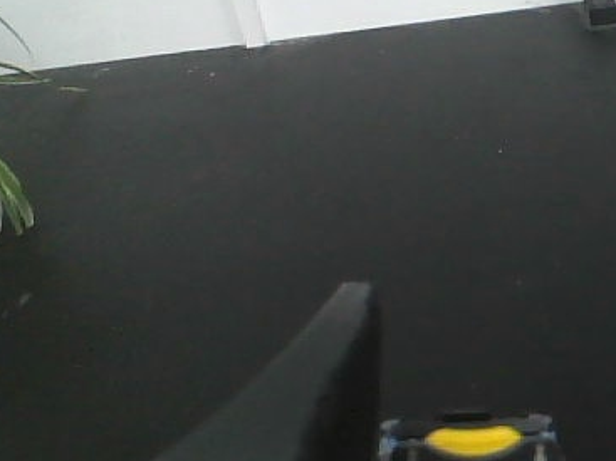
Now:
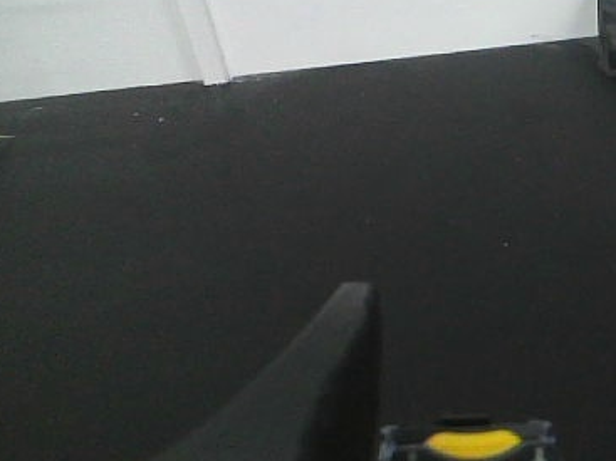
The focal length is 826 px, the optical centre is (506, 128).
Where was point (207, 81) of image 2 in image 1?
[248, 45]
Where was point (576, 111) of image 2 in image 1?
[562, 58]
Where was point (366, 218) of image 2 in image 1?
[389, 138]
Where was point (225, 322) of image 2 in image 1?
[280, 210]
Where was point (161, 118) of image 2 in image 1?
[212, 74]
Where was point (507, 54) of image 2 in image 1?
[505, 18]
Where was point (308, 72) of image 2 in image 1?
[334, 37]
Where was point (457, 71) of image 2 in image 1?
[462, 31]
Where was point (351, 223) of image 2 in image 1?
[377, 142]
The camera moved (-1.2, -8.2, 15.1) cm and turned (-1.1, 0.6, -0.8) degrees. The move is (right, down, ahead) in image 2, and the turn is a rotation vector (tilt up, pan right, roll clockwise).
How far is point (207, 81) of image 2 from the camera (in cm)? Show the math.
In image 1: (248, 45)
Lens distortion: small
Corrected for the turn = (248, 45) rotated by (1.1, -0.6, 0.8) degrees = (239, 25)
Disparity in y = 25 - 81 = -56 px
Pixels from centre = 25 - 128 = -103 px
Depth = (focal length * move down - pixels from centre * move ahead) / disparity = (826 * (-8.2) - (-103) * 15.1) / (-56) = (-6773.2 - (-1555.3)) / (-56) = -5217.9 / (-56) = 93.2 cm
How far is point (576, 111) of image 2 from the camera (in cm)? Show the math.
In image 1: (562, 58)
Lens distortion: small
Corrected for the turn = (562, 58) rotated by (1.1, -0.6, 0.8) degrees = (554, 43)
Disparity in y = 43 - 111 = -68 px
Pixels from centre = 43 - 128 = -85 px
Depth = (focal length * move down - pixels from centre * move ahead) / disparity = (826 * (-8.2) - (-85) * 15.1) / (-68) = (-6773.2 - (-1283.5)) / (-68) = -5489.7 / (-68) = 80.7 cm
